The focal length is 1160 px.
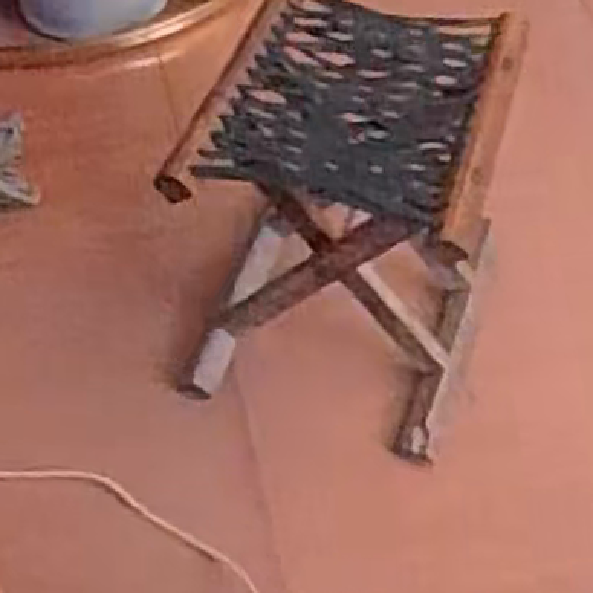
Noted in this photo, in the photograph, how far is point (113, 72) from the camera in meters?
1.507

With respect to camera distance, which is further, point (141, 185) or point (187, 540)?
point (141, 185)

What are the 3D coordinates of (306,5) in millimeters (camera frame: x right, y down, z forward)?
(11, -284, 1118)

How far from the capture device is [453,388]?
116.5 cm

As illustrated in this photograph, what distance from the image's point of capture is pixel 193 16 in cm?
156.3

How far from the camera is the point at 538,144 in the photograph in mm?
1401

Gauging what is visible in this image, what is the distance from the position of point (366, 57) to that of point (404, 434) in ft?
1.165

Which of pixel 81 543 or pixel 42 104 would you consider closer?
pixel 81 543

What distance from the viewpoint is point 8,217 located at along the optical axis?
4.381 feet

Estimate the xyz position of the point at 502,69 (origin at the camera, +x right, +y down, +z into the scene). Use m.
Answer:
(0.186, -0.206, 1.053)

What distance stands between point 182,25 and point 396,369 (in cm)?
65.8

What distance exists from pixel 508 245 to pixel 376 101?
33.8 cm

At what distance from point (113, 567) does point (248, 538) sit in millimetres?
126

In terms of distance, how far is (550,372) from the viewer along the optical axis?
1.194 meters

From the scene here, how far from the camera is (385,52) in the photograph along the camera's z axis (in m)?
1.089

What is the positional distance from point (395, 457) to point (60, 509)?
31.5cm

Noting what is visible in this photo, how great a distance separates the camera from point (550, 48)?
57.41 inches

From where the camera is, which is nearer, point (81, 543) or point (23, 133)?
point (81, 543)

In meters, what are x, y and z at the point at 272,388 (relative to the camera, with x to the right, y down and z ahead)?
(-0.024, 0.089, 1.164)

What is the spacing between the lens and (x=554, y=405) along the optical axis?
1169mm

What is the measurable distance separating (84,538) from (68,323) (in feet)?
0.850
